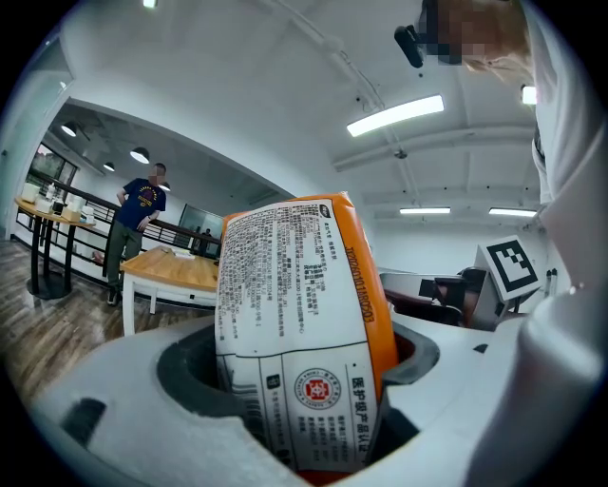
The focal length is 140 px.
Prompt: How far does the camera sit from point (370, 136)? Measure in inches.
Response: around 89.7 in

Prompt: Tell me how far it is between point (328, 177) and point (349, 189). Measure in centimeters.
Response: around 86.3 cm

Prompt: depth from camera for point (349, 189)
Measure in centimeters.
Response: around 361.8 cm

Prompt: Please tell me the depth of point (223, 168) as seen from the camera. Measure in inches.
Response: around 169.9 in

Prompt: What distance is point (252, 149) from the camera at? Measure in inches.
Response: around 75.0 in

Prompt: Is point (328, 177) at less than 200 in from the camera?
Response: yes

